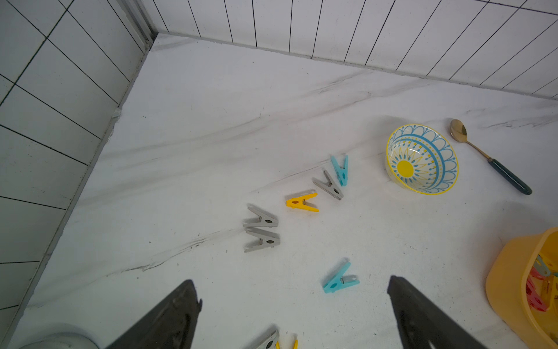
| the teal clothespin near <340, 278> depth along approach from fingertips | 13.7 centimetres |
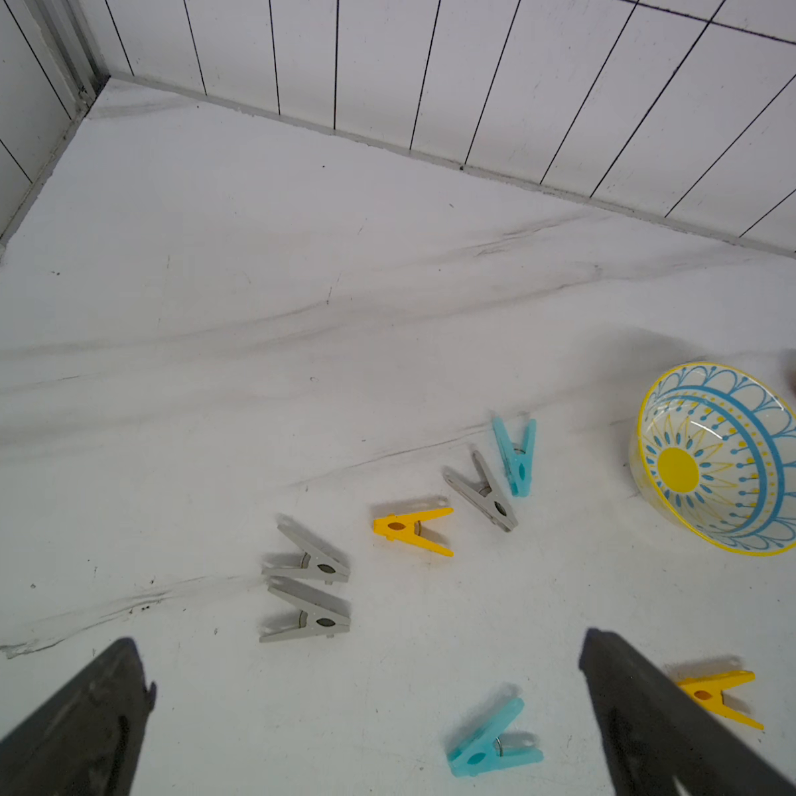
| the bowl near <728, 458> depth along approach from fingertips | 21.3 centimetres |
